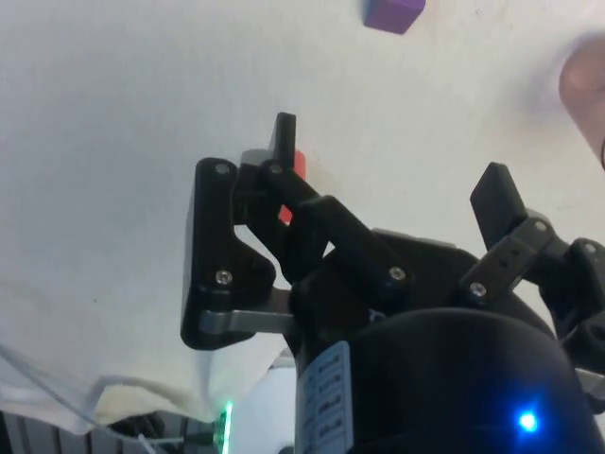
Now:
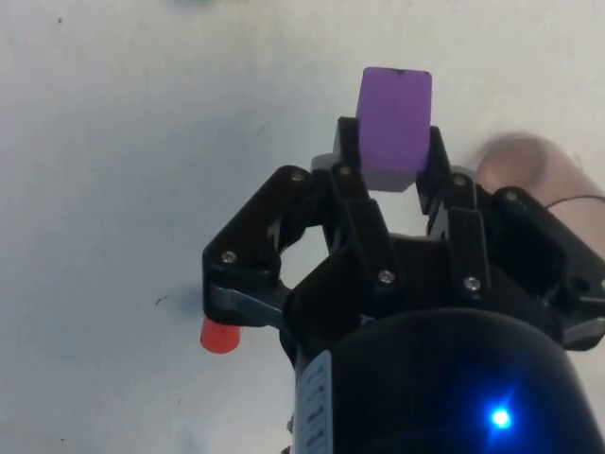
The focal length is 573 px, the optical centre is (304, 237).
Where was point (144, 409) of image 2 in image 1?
[183, 277]
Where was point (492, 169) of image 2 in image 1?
[583, 63]
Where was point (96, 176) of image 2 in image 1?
[181, 22]
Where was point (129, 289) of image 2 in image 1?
[191, 151]
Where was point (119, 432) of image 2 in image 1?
[155, 298]
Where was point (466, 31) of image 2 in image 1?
out of view
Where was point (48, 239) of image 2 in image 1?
[119, 87]
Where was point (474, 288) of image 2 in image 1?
moved
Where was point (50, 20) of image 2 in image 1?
out of view
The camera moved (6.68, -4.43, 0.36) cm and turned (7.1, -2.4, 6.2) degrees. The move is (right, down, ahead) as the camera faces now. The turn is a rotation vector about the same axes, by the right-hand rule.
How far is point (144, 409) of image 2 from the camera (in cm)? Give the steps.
In image 1: (183, 277)
Lens distortion: small
With the camera's turn undone = (183, 277) rotated by (-7.1, 2.4, -6.2) degrees = (215, 360)
Shift in x = 215 − 144 = 71 px
Pixels from centre = 215 − 304 = -89 px
Depth = (focal length × move right − pixels from centre × move ahead) ÷ shift = (573 × 6.68 − (-89) × 0.36) ÷ 71 = (3827.64 − (-32.04)) ÷ 71 = 3859.68 ÷ 71 = 54.4 cm
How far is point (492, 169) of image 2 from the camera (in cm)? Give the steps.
In image 1: (583, 63)
Lens distortion: small
With the camera's turn undone = (583, 63) rotated by (-7.1, 2.4, -6.2) degrees = (587, 106)
Shift in x = 587 − 492 = 95 px
Pixels from centre = 587 − 304 = 283 px
Depth = (focal length × move right − pixels from centre × move ahead) ÷ shift = (573 × 6.68 − 283 × 0.36) ÷ 95 = (3827.64 − 101.88) ÷ 95 = 3725.76 ÷ 95 = 39.2 cm
